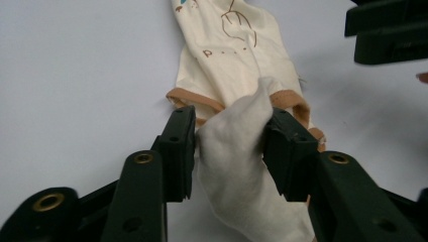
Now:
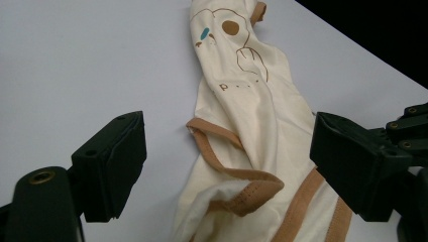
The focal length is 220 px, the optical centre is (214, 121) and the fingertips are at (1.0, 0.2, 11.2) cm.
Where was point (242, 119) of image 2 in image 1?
[228, 86]
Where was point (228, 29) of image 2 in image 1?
out of view
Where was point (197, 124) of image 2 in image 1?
[178, 94]
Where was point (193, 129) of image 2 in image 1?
[174, 100]
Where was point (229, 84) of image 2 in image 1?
[214, 50]
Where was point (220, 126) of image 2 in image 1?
[203, 95]
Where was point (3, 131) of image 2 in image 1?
out of view
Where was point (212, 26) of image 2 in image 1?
out of view
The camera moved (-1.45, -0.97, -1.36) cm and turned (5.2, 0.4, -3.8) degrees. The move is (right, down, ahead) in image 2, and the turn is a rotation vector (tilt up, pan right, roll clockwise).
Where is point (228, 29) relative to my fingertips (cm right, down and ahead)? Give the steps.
Same point in image 1: out of view, so can't triangulate
Depth by eye ~ 27.7 cm
Right of the camera = (x - centre x) * depth / focal length = (228 - 214) * 27.7 / 220 = 1.8 cm
Down from the camera = (y - centre y) * depth / focal length = (29 - 121) * 27.7 / 220 = -11.6 cm
From the fingertips = (right, down, depth) - fingertips = (1.8, -11.6, 27.7) - (1.0, 0.2, 11.2) = (0.8, -11.8, 16.5) cm
Between the fingers? no
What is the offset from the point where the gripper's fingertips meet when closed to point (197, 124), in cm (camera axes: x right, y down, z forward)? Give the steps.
Same point in image 1: (178, 94)
Lens distortion: small
Corrected for the turn = (178, 94) rotated by (-5.2, -0.4, 3.8) degrees = (178, 112)
Disparity in x = 178 - 197 = -19 px
Pixels from centre = 178 - 214 = -36 px
Depth = (focal length * move right - pixels from centre * move ahead) / disparity = (220 * (-1.45) - (-36) * (-1.36)) / (-19) = (-319 - 48.96) / (-19) = -367.96 / (-19) = 19.4 cm
Right of the camera = (x - centre x) * depth / focal length = (197 - 214) * 19.4 / 220 = -1.5 cm
Down from the camera = (y - centre y) * depth / focal length = (124 - 121) * 19.4 / 220 = 0.3 cm
From the fingertips = (right, down, depth) - fingertips = (-1.5, 0.3, 19.4) - (1.0, 0.2, 11.2) = (-2.5, 0.1, 8.2) cm
Between the fingers? no
